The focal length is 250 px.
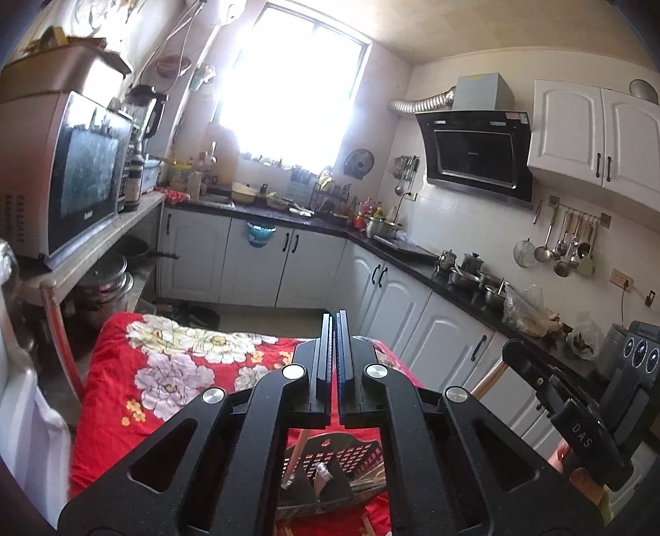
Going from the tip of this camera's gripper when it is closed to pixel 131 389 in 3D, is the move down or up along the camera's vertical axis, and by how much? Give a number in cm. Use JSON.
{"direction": "down", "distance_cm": 19.6}

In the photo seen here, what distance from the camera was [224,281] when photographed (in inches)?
60.66

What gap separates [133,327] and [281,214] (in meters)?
1.333

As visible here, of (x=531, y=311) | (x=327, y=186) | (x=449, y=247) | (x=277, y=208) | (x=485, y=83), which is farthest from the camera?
(x=327, y=186)

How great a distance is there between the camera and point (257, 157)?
1877 millimetres

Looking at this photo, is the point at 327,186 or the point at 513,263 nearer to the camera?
the point at 513,263

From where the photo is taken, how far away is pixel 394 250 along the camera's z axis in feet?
5.043

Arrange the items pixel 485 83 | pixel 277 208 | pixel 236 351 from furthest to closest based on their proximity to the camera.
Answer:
1. pixel 277 208
2. pixel 485 83
3. pixel 236 351

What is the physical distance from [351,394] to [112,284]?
0.777 m

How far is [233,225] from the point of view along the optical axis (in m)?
1.429

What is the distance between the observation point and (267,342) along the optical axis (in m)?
0.613

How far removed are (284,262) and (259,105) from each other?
1344mm

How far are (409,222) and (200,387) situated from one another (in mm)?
1960

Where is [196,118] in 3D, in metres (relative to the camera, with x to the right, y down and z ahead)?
(-0.990, -1.087, 1.490)

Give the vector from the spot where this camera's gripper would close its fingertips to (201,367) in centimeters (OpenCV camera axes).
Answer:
(-26.0, 17.7, 30.9)

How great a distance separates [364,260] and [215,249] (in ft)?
3.079

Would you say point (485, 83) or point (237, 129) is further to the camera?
point (237, 129)

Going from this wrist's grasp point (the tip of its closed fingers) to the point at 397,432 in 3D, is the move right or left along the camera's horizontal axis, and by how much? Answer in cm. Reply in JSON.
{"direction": "right", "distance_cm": 1.8}

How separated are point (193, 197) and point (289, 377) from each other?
1.750 metres

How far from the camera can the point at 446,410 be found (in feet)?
0.198

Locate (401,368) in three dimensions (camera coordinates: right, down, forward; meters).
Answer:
(0.216, 0.313, 0.687)

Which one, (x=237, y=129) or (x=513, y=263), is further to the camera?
(x=237, y=129)

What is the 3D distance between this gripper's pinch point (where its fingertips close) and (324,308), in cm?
187.8

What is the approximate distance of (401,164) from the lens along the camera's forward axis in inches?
85.55

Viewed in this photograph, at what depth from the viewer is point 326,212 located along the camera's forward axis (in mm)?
2084

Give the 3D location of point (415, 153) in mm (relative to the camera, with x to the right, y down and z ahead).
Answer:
(775, -985, 2045)

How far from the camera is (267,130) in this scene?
187.5 cm
